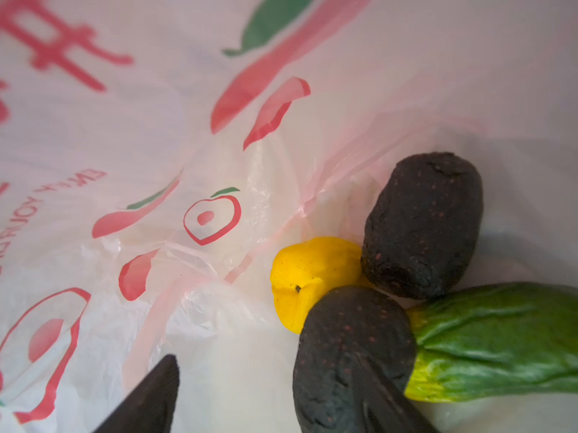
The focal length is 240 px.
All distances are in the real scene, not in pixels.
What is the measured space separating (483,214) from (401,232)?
0.052m

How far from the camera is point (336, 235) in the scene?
0.748 feet

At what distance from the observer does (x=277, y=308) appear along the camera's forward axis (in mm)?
194

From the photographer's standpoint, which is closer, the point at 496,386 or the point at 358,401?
the point at 358,401

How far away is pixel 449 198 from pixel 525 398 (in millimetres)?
103

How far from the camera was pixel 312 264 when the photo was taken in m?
0.174

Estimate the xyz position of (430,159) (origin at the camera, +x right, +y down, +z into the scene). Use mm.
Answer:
(75, -28, 141)

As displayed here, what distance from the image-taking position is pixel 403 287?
0.144 m

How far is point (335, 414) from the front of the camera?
11.8 centimetres

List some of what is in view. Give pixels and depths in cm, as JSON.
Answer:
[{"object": "long green fruit", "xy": [509, 336], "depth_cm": 11.7}, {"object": "lemon", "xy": [306, 277], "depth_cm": 17.3}]

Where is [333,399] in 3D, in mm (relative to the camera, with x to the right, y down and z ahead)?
(21, 84, 119)

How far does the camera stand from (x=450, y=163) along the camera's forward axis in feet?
0.446

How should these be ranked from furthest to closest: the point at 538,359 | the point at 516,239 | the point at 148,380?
the point at 516,239, the point at 538,359, the point at 148,380

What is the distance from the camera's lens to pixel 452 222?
13.1 cm

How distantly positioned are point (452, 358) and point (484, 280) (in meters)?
0.051

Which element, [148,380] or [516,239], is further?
[516,239]

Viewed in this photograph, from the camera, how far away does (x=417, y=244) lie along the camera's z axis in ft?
0.446

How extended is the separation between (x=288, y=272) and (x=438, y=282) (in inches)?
3.68
